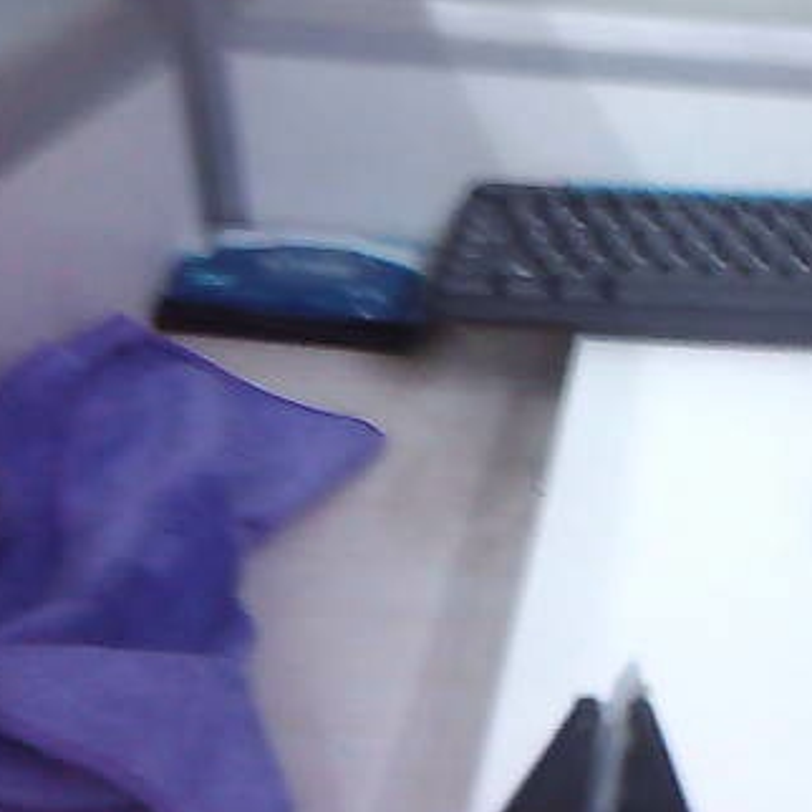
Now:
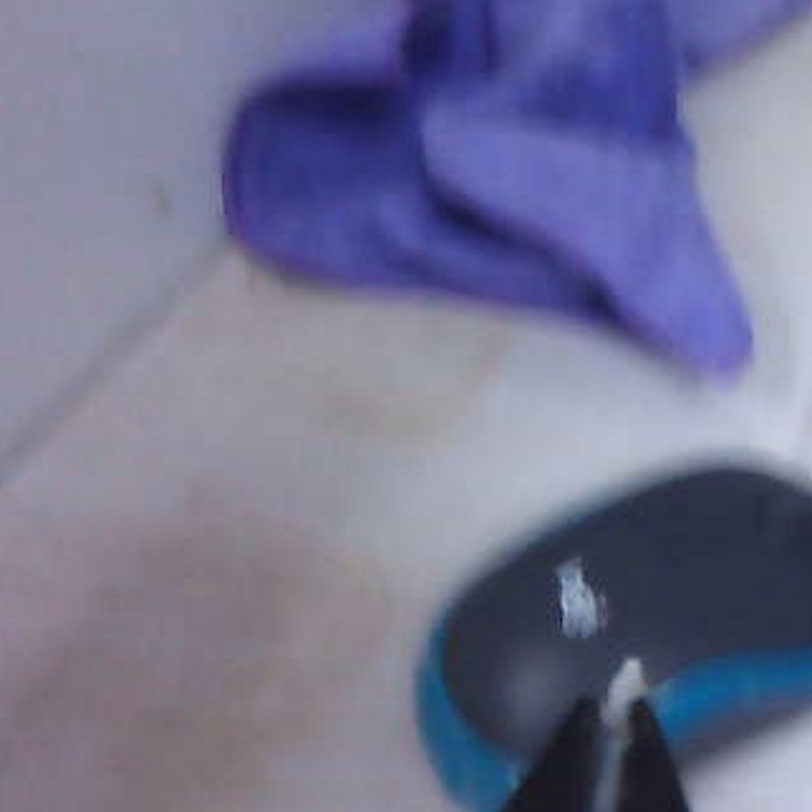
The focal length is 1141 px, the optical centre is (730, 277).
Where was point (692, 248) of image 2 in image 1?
[241, 746]
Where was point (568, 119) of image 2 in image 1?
[126, 622]
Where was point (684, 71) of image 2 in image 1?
[249, 541]
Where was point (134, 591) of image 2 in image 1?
out of view
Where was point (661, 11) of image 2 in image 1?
[224, 494]
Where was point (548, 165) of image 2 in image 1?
[100, 686]
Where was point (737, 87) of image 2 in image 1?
[303, 544]
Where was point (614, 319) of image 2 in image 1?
out of view
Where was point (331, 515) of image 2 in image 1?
out of view
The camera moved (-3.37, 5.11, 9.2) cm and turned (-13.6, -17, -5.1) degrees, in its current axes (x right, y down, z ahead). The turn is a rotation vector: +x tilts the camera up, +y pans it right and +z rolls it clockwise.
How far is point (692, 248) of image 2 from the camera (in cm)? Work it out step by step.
Match in image 1: (241, 746)
Lens distortion: small
Corrected for the turn = (241, 746) rotated by (13.6, 17, 5.1) degrees = (601, 404)
Parallax in y = 404 - 248 = 156 px
Pixels from centre = 404 - 277 = 127 px
Depth = (focal length · move down - pixels from centre · move ahead) / parallax = (1141 · 5.11 - 127 · 9.2) / 156 = (5830.51 - 1168.4) / 156 = 4662.11 / 156 = 29.9 cm
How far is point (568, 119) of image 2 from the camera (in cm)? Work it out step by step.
Match in image 1: (126, 622)
Lens distortion: small
Corrected for the turn = (126, 622) rotated by (13.6, 17, 5.1) degrees = (511, 287)
Parallax in y = 287 - 119 = 168 px
Pixels from centre = 287 - 277 = 10 px
Depth = (focal length · move down - pixels from centre · move ahead) / parallax = (1141 · 5.11 - 10 · 9.2) / 168 = (5830.51 - 92) / 168 = 5738.51 / 168 = 34.2 cm
